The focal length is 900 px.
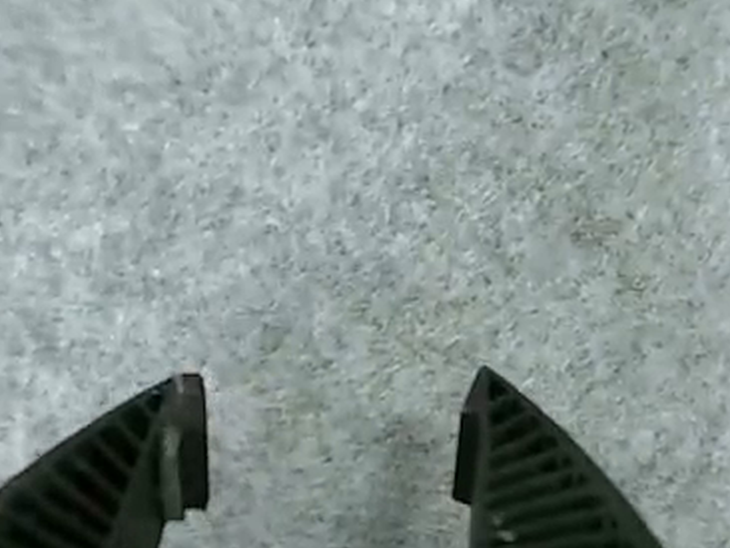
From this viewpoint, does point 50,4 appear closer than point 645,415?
Yes

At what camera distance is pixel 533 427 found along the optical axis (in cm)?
12.1

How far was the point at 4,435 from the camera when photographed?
143 mm

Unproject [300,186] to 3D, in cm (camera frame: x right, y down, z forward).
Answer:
(-1.1, -1.5, 15.0)

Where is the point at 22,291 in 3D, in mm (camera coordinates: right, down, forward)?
(-54, 3, 138)

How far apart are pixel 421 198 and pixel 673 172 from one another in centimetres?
4.8

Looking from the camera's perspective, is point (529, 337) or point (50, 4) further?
point (529, 337)

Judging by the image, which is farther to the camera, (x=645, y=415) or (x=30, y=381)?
(x=645, y=415)

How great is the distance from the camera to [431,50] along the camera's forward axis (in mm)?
153

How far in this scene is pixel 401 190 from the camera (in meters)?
0.157

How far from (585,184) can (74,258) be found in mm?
90

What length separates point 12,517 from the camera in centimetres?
9.4

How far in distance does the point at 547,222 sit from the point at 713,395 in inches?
2.06

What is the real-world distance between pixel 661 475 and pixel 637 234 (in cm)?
5.0

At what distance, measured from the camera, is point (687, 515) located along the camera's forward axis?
19.4 centimetres

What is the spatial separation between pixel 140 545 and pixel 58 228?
0.055 m

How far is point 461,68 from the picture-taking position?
0.155 meters

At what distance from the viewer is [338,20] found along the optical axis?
0.146 meters

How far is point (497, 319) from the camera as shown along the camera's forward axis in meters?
0.169

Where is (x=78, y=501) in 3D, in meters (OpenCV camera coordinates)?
(-0.032, 0.026, 0.099)

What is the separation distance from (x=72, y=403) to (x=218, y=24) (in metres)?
0.066
